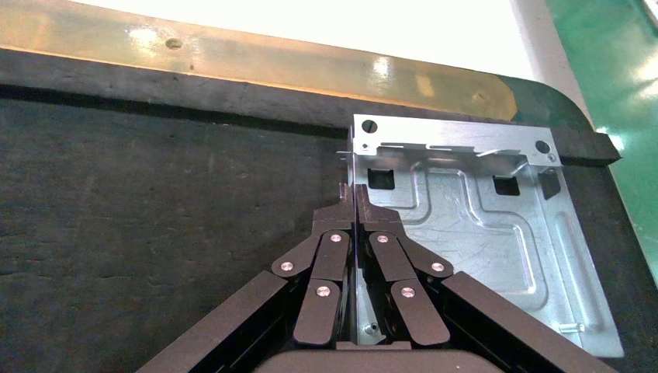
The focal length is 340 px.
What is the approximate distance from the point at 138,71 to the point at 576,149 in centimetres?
23.9

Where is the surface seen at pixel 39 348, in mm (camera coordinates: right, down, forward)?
(-101, 55, 116)

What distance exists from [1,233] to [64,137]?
44 millimetres

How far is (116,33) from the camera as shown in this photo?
0.557ft

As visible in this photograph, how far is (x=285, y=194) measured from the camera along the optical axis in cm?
15.6

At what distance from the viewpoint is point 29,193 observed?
134 mm

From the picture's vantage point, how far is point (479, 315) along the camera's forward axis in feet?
0.272

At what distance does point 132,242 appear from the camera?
13.5 cm

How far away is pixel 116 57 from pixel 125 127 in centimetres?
4.1

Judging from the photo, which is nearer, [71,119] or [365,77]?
[71,119]

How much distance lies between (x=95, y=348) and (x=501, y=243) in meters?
0.174

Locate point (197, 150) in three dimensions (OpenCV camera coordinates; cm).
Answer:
(-6.1, -1.8, 15.5)

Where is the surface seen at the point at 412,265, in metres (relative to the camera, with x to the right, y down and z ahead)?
(0.024, 0.023, 0.102)

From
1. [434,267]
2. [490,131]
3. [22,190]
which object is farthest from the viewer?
[490,131]

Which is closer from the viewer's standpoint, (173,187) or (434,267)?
(434,267)

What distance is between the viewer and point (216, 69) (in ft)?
0.565

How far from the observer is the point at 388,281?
93 millimetres

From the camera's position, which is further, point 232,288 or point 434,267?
point 232,288

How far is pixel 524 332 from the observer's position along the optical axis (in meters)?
0.075

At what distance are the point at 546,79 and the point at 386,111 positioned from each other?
19.7cm

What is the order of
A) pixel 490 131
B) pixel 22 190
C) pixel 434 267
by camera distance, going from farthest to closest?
pixel 490 131, pixel 22 190, pixel 434 267

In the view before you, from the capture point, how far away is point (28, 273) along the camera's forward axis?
124 mm

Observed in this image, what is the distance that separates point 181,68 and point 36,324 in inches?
4.83
